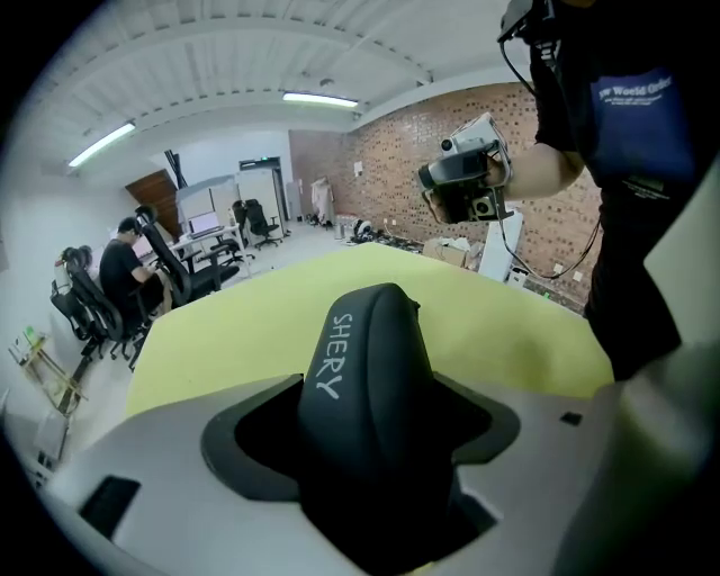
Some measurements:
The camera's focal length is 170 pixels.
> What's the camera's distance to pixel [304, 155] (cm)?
Somewhere near 538.9 centimeters.
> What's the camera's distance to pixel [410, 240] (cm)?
Somewhere near 308.2 centimeters.
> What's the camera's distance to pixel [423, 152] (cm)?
Somewhere near 218.0 centimeters.
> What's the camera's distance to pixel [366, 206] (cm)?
Somewhere near 372.9 centimeters.
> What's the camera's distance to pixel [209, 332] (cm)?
Somewhere near 25.7 centimeters.
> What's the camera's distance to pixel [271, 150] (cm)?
Somewhere near 536.4 centimeters.
